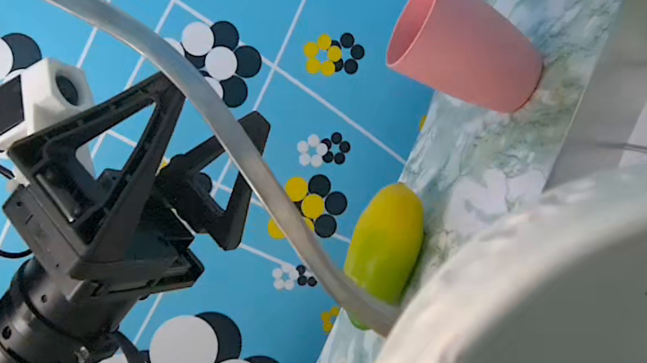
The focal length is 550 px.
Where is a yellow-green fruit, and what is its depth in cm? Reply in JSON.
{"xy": [387, 239], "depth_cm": 46.8}
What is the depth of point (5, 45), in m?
0.599
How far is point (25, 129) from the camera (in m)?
0.302
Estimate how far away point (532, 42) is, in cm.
45.8
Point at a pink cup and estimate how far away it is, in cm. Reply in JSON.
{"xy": [465, 47], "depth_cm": 40.0}
